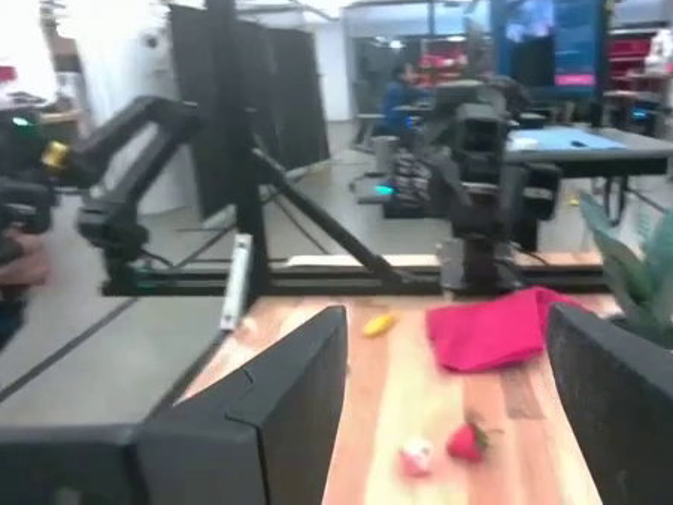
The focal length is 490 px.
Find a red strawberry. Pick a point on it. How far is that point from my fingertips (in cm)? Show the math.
Where the fingertips would meet: pixel (448, 321), depth: about 10.9 cm
Red strawberry: pixel (467, 442), depth: about 44.1 cm
Ahead = object depth - fingertip depth = 44.1 - 10.9 = 33.2 cm
Right of the fingertips: about 5.0 cm
Down from the fingertips: about 16.8 cm
Total distance = sqrt(ahead^2 + right^2 + down^2) = sqrt(33.2^2 + 5.0^2 + 16.8^2) = 37.5 cm
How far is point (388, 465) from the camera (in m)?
0.445
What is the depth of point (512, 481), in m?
0.421
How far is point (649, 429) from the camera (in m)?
0.069
